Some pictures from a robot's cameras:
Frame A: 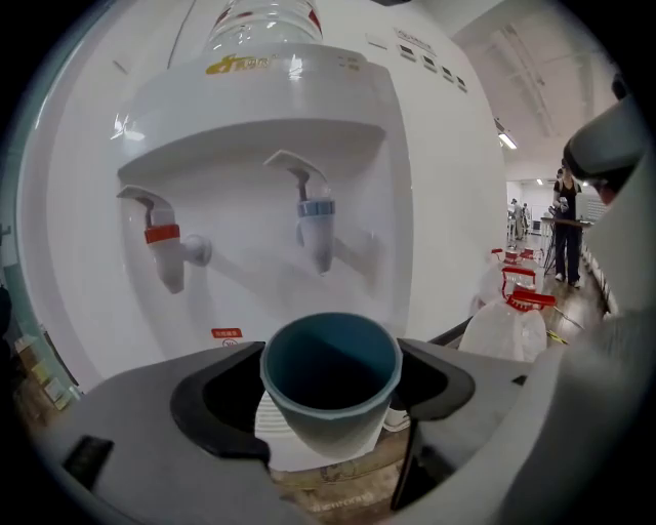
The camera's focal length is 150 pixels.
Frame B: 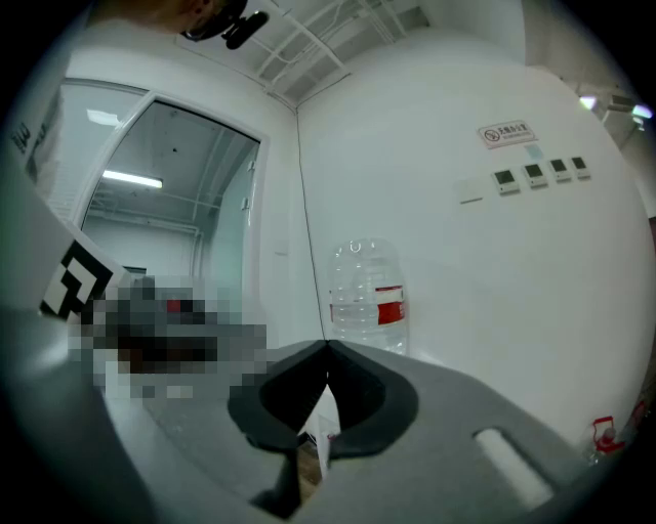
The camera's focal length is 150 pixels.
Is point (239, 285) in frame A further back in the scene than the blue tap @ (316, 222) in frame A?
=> Yes.
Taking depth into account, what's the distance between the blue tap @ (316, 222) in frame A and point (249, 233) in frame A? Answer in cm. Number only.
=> 7.6
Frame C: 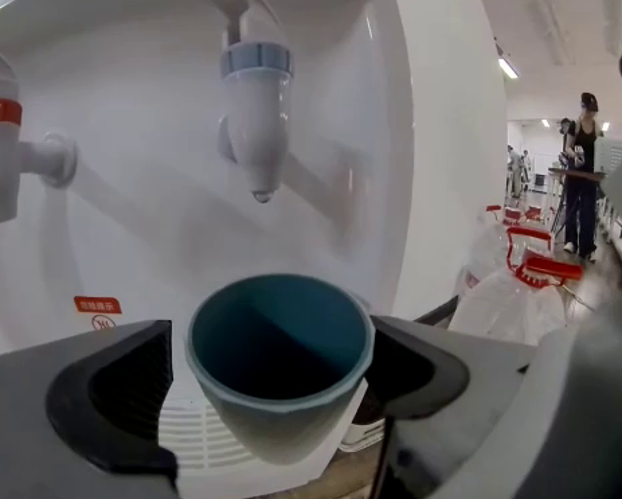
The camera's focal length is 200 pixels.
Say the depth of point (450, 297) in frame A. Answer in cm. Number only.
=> 60.2
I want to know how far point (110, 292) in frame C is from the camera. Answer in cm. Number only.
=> 9.1
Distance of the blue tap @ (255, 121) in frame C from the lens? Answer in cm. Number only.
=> 5.2
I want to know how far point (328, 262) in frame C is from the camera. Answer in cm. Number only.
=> 15.3
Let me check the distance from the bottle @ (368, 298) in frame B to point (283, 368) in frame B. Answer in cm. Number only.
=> 38.1
